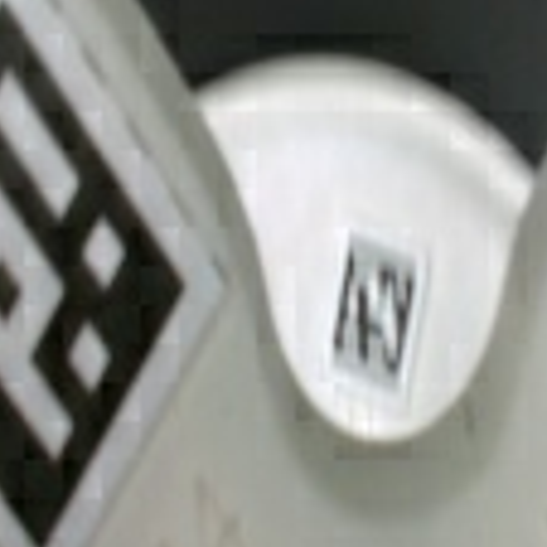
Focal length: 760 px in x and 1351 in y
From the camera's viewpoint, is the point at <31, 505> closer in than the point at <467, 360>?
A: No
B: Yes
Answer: B
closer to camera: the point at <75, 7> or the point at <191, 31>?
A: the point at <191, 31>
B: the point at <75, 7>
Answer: B
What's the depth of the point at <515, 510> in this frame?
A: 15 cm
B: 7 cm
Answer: B
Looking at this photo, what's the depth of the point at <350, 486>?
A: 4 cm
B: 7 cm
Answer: B
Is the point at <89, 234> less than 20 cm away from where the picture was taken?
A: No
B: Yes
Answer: B
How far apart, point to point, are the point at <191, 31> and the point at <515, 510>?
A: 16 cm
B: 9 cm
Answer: A
